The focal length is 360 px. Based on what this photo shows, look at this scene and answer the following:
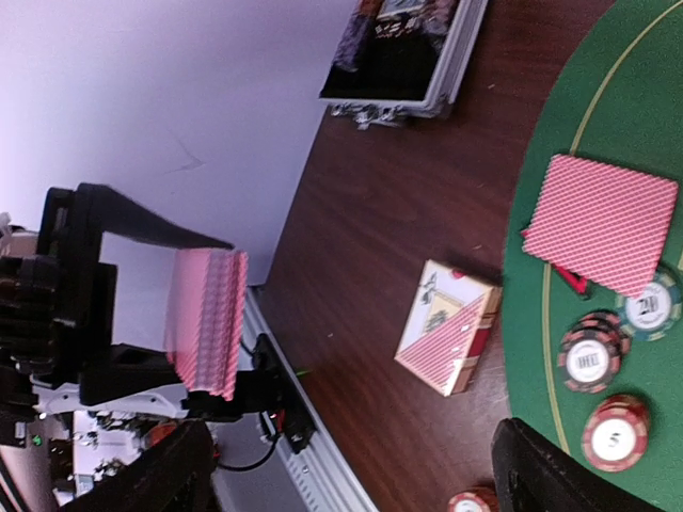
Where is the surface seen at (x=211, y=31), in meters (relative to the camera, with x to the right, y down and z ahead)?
(-0.190, -0.313, 0.420)

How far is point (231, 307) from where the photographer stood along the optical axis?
0.143 metres

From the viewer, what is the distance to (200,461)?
0.082 m

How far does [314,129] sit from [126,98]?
0.298m

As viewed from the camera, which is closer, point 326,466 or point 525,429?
point 525,429

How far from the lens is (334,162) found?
463 millimetres

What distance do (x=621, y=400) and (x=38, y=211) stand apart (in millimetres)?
698

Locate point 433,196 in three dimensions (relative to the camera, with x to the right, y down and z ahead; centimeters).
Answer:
(7.8, -5.1, 31.8)

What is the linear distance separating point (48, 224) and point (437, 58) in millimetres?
340

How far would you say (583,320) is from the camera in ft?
0.623

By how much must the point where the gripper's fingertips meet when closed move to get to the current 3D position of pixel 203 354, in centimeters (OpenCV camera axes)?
(-6.1, -1.3, 4.6)

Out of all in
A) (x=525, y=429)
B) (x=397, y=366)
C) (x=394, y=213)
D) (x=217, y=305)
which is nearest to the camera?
(x=525, y=429)

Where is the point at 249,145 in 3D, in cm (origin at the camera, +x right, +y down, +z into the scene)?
(-15.1, -16.7, 53.1)

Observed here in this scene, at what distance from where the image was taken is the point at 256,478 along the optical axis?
0.551 m

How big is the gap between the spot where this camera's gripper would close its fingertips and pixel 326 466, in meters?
0.370

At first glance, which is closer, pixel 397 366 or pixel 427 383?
pixel 427 383

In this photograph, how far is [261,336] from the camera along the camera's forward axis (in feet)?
1.844

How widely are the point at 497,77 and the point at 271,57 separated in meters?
0.349

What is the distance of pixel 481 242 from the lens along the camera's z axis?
0.271 meters

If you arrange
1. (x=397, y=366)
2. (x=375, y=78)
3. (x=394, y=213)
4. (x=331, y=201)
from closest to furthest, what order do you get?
(x=397, y=366) → (x=394, y=213) → (x=375, y=78) → (x=331, y=201)

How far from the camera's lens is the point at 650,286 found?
0.154 meters

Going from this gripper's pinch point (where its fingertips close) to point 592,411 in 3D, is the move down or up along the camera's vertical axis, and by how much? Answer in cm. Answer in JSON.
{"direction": "down", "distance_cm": 4.5}

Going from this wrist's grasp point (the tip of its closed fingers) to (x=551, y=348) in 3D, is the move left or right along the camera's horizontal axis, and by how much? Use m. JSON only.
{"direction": "right", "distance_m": 0.135}

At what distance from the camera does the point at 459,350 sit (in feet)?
0.827

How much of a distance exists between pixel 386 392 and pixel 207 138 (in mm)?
426

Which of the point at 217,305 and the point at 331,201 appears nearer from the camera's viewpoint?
the point at 217,305

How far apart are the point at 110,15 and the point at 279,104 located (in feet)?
0.960
